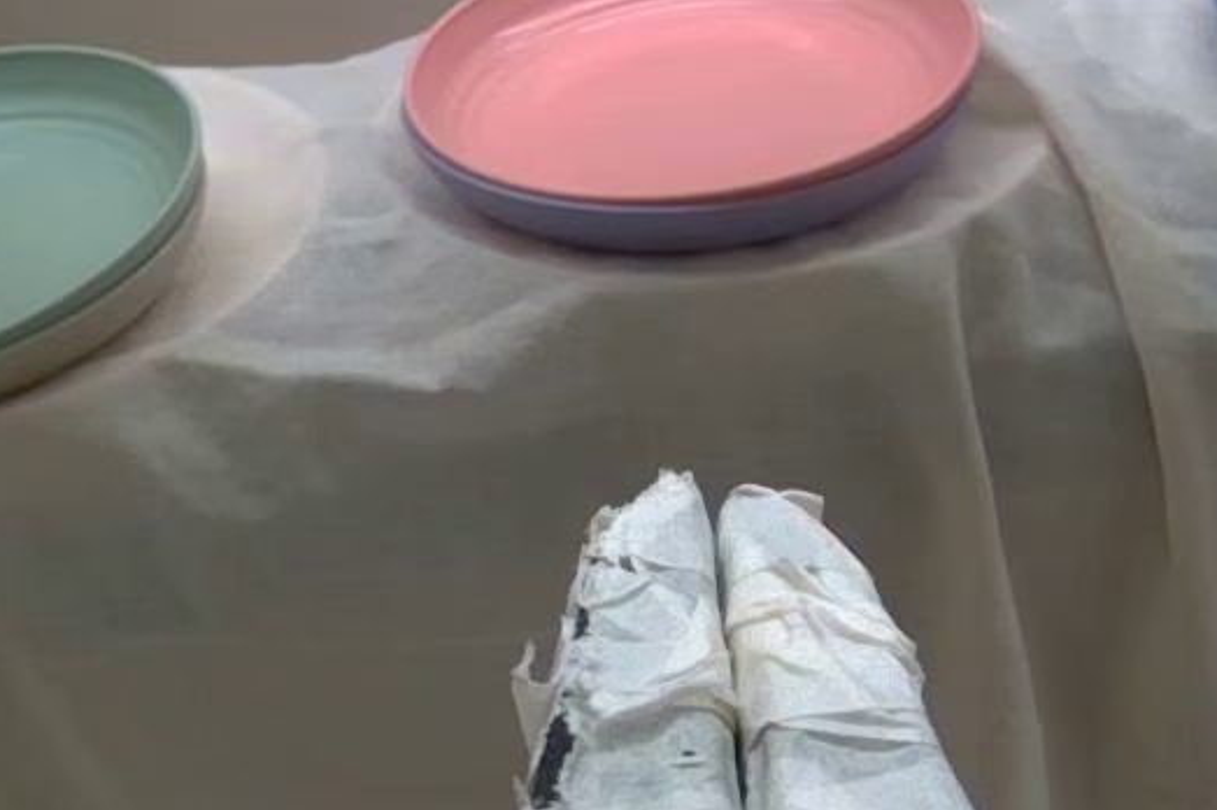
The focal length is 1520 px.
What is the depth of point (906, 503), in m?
0.487
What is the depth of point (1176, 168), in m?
0.498
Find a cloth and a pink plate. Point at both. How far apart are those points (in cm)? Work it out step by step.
Cloth: pixel (61, 650), depth ≈ 47.5 cm
Pink plate: pixel (703, 61), depth ≈ 56.0 cm
Offset across the image ≈ 30.2 cm
Depth offset = 56.0 - 47.5 = 8.5 cm
Total distance = √(offset across the image² + depth offset²) = √(30.2² + 8.5²) = 31.4 cm
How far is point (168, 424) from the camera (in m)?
0.454
